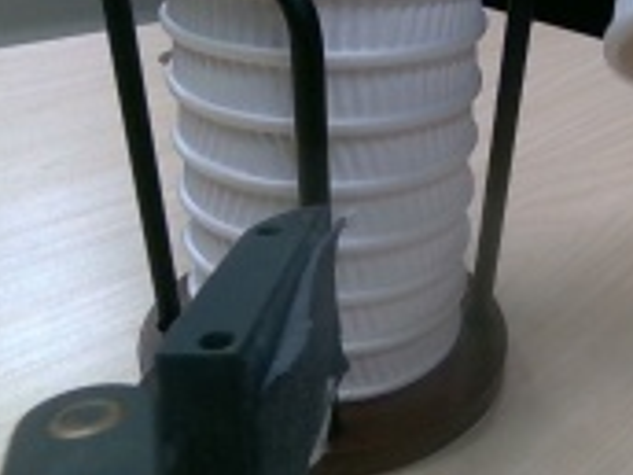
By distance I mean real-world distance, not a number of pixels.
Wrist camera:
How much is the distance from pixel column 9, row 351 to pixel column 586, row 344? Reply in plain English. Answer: It's about 0.176 m.
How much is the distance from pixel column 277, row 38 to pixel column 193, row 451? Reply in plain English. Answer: It's about 0.109 m.
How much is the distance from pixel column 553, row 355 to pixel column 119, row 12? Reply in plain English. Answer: It's about 0.157 m.
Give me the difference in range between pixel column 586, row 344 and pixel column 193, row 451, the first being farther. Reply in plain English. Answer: Looks like 0.171 m.
